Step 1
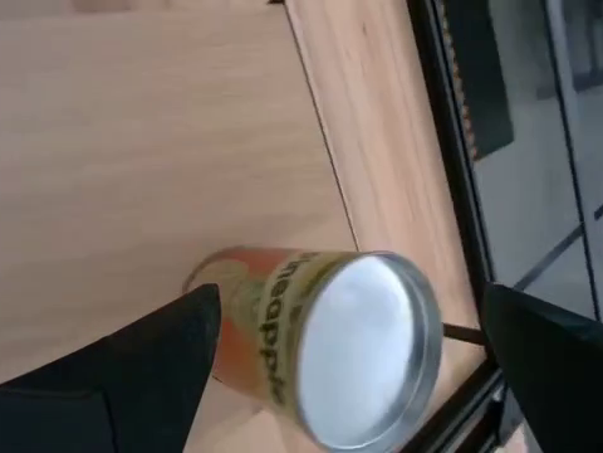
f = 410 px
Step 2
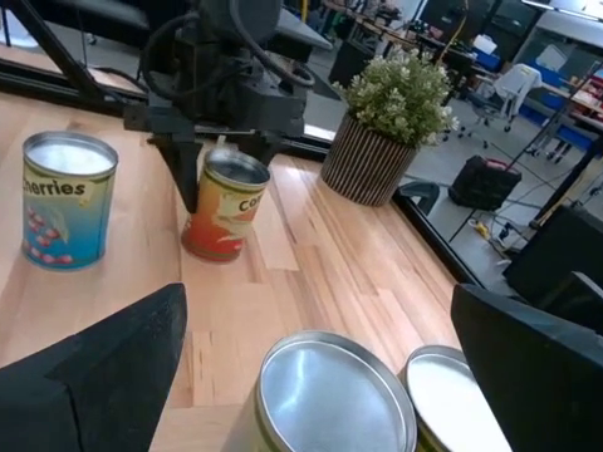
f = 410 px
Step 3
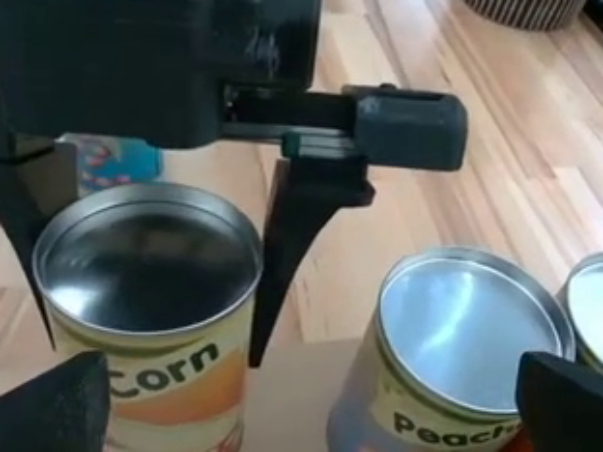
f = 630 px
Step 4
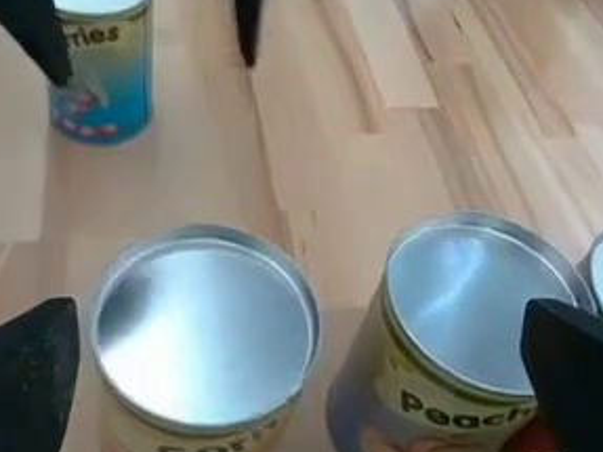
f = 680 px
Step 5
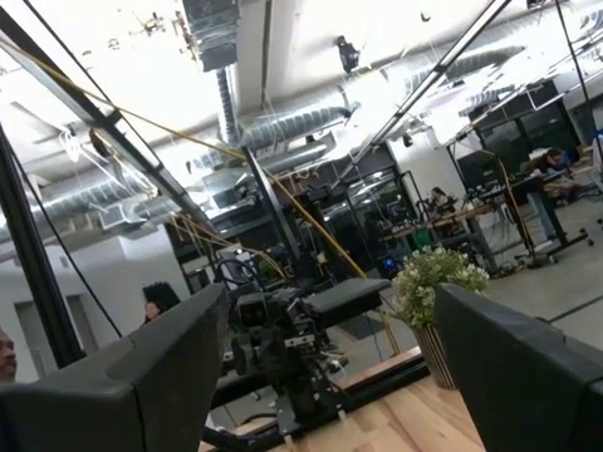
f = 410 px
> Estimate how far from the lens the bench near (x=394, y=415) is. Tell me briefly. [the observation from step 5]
It's roughly 67.9 centimetres from the lens.
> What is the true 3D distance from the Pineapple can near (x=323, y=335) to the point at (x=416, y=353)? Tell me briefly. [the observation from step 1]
Approximately 4.4 centimetres.
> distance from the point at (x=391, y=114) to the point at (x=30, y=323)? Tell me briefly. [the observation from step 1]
It comes to 29.6 centimetres.
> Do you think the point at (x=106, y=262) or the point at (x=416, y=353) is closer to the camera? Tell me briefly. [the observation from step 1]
Going with the point at (x=416, y=353).
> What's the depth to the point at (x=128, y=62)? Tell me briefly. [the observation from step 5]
Roughly 321.6 centimetres.
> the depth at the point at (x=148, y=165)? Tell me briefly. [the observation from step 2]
I'd say 52.9 centimetres.
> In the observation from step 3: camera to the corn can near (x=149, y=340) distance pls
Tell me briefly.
That's 16.8 centimetres.
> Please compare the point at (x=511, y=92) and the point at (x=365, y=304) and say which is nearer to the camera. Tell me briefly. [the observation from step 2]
Pretty sure it's the point at (x=365, y=304).
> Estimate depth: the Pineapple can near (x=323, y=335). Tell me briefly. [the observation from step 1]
Depth: 12.1 centimetres.
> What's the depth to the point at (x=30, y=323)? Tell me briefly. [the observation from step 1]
The depth is 16.2 centimetres.
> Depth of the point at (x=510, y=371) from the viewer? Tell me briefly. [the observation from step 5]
I'd estimate 7.5 centimetres.
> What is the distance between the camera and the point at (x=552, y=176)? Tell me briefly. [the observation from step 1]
Roughly 244.6 centimetres.
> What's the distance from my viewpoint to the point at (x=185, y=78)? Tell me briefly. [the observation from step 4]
Roughly 47.3 centimetres from the viewpoint.
